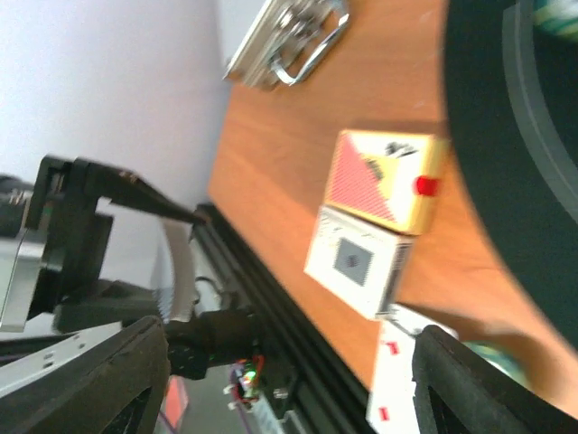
**Guess how far pixel (254,338) is from the lens. [cm]**
41.0cm

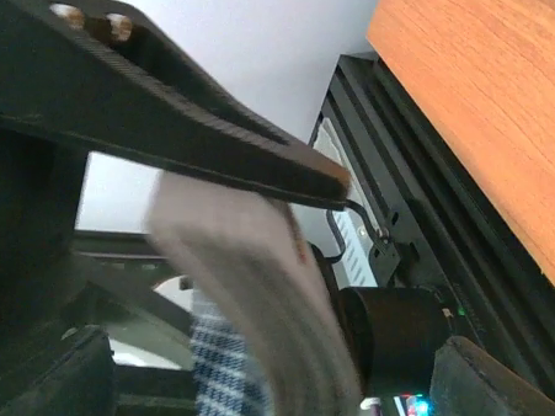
**Guess how far pixel (323,158) is from the lens. [cm]**
10.1cm

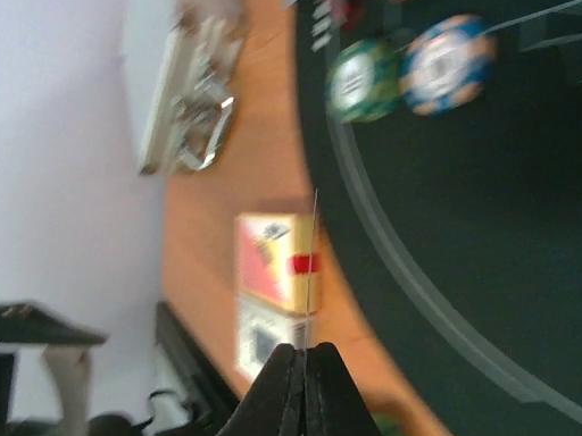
**Guess how far pixel (268,404) is from the lens. [cm]**
6.9cm

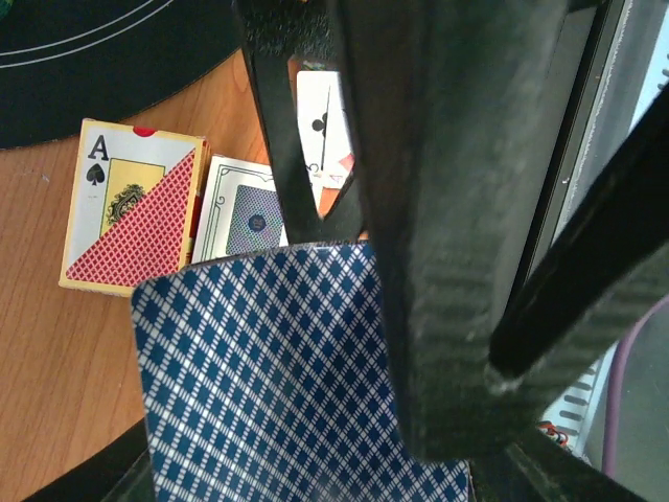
**Guess how far pixel (354,192) is from the lens. [cm]**
12.5cm

